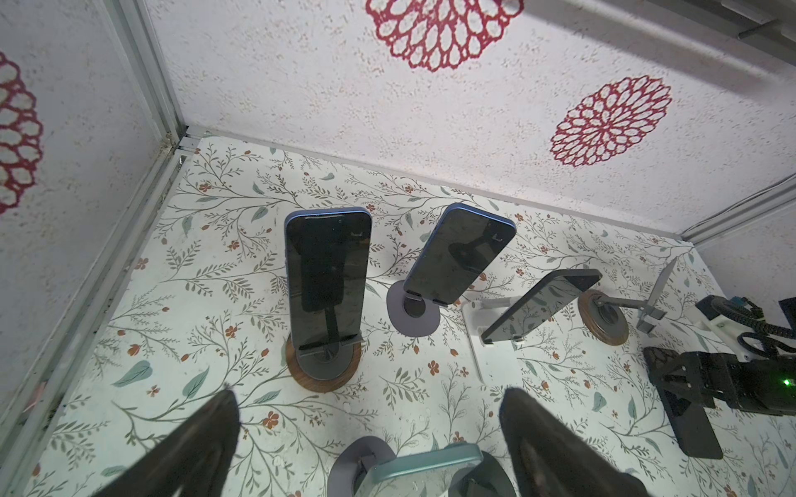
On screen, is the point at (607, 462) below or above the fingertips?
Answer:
below
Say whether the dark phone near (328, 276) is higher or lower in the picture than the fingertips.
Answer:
higher
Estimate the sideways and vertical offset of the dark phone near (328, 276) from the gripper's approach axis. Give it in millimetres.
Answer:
38 mm to the left and 44 mm down
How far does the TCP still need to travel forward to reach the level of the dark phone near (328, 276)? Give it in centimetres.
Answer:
14.7 cm
